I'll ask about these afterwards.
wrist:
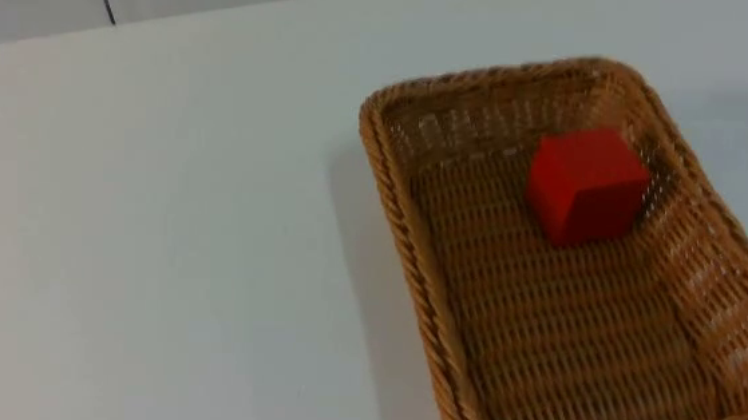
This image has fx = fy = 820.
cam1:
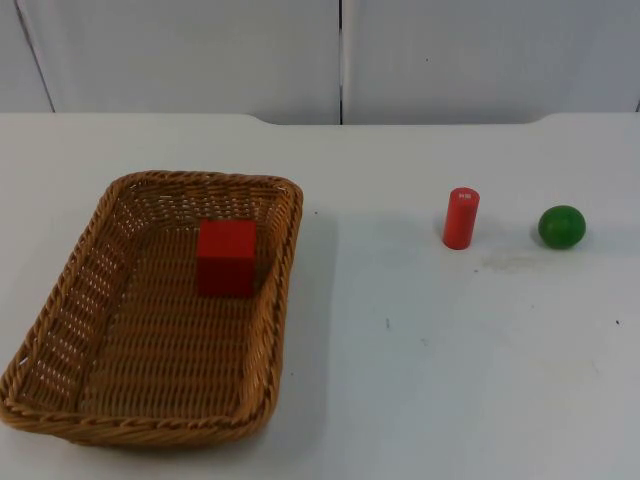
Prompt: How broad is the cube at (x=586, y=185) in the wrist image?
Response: 76 millimeters

